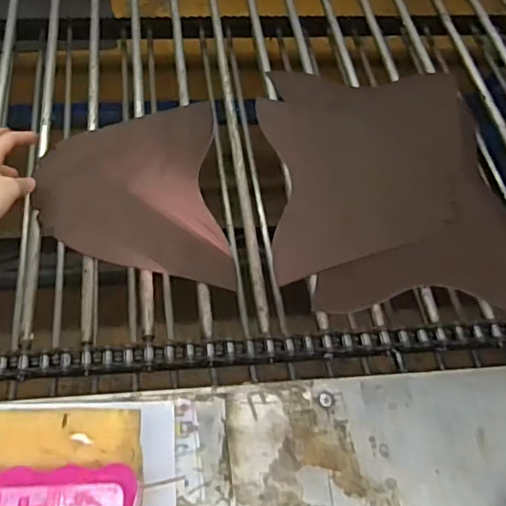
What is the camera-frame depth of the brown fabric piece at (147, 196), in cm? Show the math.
Edge pixels: (37, 165), (236, 287)
Physical span across the view ≈ 26.0 cm
Apparent span = √((236 - 37)² + (287 - 165)²) = 233 px
Focal length ≈ 560 px
Distance = focal length × physical span / apparent span = 560 × 26.0 / 233 = 62.5 cm
